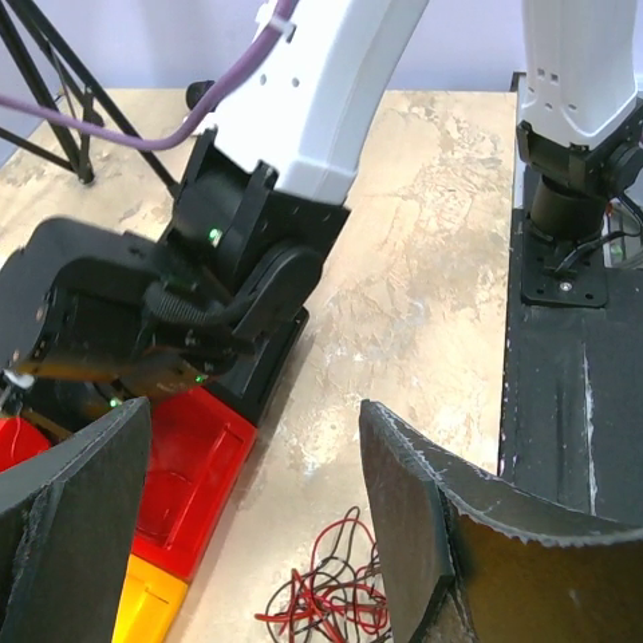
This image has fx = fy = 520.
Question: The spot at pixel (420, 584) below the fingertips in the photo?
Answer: Yes.

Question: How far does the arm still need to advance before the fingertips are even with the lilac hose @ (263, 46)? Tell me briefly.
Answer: The gripper's remaining advance to be level with the lilac hose @ (263, 46) is 15.9cm.

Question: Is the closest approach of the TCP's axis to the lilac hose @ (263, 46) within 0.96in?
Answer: No.

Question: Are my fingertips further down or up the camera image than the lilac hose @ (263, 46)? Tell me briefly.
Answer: The fingertips are further down in the camera image.

